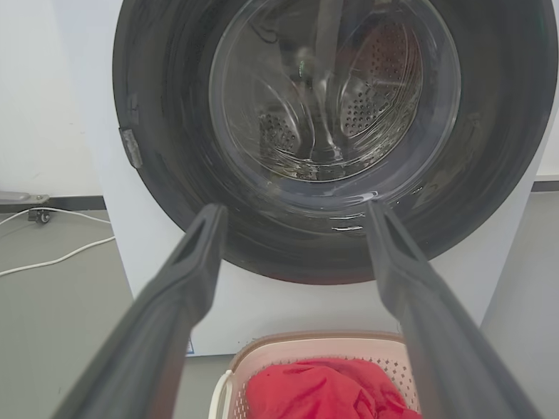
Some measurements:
### The point at x=194, y=372 — depth, in cm? Answer in JSON.
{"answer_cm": 65.4}

### In this image, is the point at x=185, y=188 over 20 cm away from the camera? Answer in JSON.
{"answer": true}

### Report the point-to-point distance between the point at x=194, y=372 and the point at x=65, y=279. Report lengths in cm. Answer in JSON.
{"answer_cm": 46.0}

### For this image, is the point at x=519, y=333 less than 90 cm away from the camera? Answer in JSON.
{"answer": true}

### Check whether the point at x=376, y=157 lies at a greater depth than the point at x=86, y=211. Answer in JSON.
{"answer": false}

### please estimate depth for the point at x=339, y=351
Report lengths in cm. Answer in JSON.
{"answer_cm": 54.4}

### Work out how far the point at x=65, y=279 is from the camera's viewpoint. Report lengths in cm. Answer in JSON.
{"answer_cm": 89.9}

### Estimate the true distance between the point at x=339, y=351 and the point at x=185, y=188. Report lengths in cm. Answer in JSON.
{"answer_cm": 33.9}

